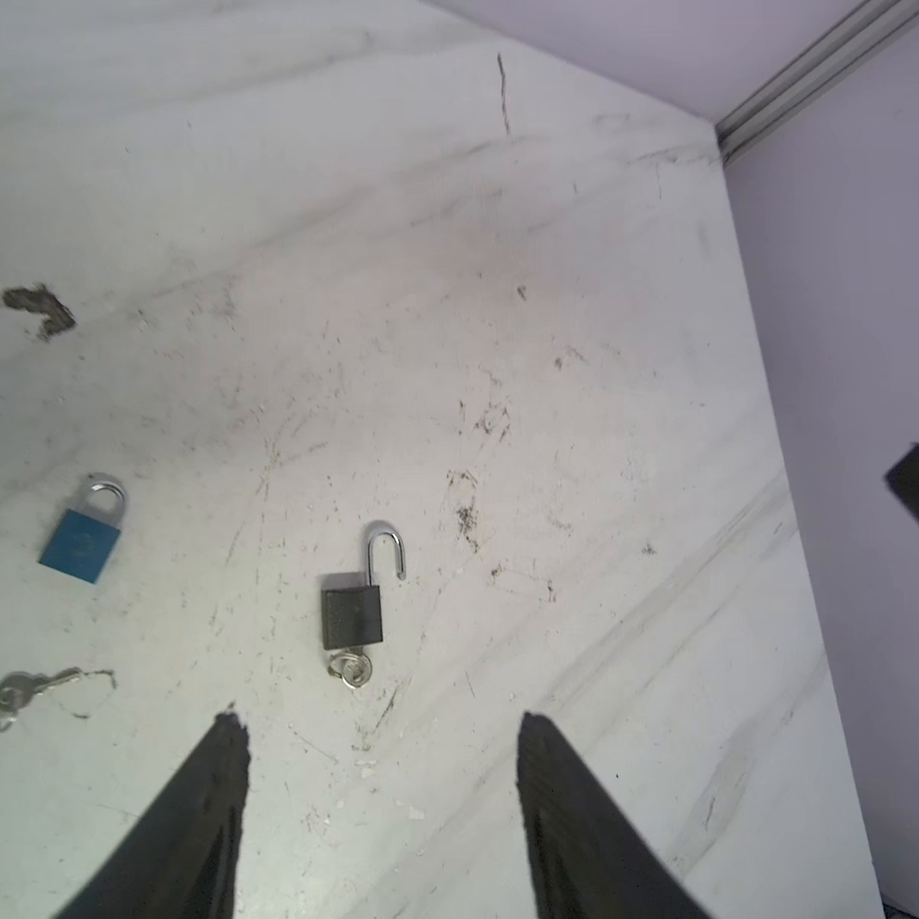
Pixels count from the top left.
Question: If the image were mistakenly rotated 180 degrees, which side of centre would the loose key near 23,691 land on, left or right?
Answer: right

Question: Do you disagree or agree: the gripper isn't to the left of the loose key near 23,691 in the wrist camera image.
Answer: agree

